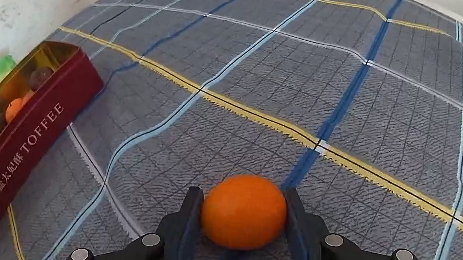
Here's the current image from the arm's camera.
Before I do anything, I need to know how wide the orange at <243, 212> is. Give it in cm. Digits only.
3.8
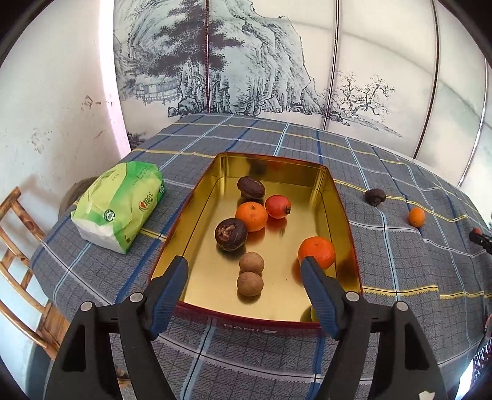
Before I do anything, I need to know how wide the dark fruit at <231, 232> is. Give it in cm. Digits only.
3.5
